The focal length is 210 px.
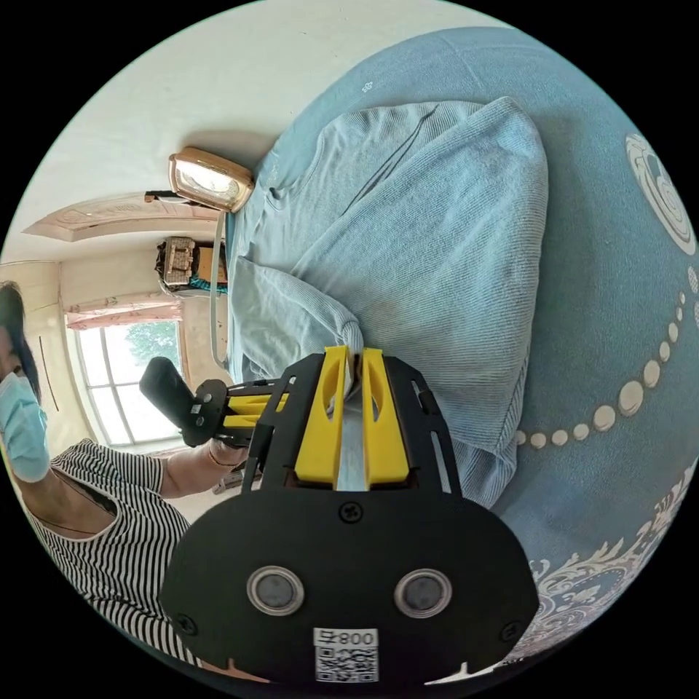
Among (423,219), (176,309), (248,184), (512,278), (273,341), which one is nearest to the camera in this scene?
(512,278)

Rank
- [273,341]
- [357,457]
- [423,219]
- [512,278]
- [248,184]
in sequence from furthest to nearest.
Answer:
[248,184] > [273,341] > [357,457] > [423,219] > [512,278]

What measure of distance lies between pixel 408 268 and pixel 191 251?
2656 millimetres

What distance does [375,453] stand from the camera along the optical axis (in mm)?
66

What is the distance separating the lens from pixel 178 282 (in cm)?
173.8

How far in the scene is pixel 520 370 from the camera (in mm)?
111

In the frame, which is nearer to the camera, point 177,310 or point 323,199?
point 323,199

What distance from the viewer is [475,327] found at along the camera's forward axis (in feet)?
0.427

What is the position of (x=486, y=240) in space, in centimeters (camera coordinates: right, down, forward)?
(9.3, -7.9, 11.1)

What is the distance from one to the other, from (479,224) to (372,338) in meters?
0.147

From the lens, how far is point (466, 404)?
0.452ft

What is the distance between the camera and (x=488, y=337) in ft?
0.399

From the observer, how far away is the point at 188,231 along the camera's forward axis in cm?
146.6

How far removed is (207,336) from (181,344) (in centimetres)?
46.1

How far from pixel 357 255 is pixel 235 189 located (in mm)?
925

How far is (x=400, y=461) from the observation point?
63 mm

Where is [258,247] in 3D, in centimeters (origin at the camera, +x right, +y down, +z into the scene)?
(-27.5, -31.4, 51.4)

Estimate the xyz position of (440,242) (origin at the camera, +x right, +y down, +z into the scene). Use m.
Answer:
(0.072, -0.093, 0.145)

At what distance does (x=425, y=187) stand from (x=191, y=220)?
92.77 inches

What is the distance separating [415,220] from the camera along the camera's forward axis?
158 mm

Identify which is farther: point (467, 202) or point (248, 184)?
point (248, 184)

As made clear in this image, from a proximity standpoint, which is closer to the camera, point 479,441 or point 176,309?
point 479,441

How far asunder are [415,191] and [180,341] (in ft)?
12.171
